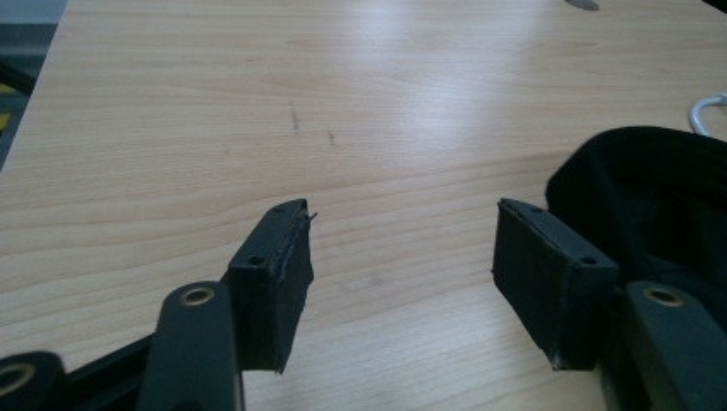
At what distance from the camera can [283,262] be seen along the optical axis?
0.077m

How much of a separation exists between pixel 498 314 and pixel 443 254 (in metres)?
0.038

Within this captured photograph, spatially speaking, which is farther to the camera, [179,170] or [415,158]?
[415,158]

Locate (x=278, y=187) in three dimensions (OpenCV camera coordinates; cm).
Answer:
(-4.6, -1.0, 20.2)

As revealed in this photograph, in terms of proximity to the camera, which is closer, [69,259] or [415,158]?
[69,259]

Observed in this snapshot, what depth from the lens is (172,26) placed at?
0.288m

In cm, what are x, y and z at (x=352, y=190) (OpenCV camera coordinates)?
(-0.6, -0.8, 20.9)

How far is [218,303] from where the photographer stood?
64mm

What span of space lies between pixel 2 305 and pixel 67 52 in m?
0.187

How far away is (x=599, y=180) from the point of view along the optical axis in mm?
158

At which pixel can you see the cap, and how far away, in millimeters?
(652, 190), 220 millimeters

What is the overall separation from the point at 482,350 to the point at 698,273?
0.114 metres

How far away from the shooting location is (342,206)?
201mm

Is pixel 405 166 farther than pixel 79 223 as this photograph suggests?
Yes

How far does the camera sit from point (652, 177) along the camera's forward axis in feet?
0.701

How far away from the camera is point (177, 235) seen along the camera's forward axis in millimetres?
175

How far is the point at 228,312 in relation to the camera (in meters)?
0.062

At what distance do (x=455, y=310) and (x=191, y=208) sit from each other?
13.8 centimetres
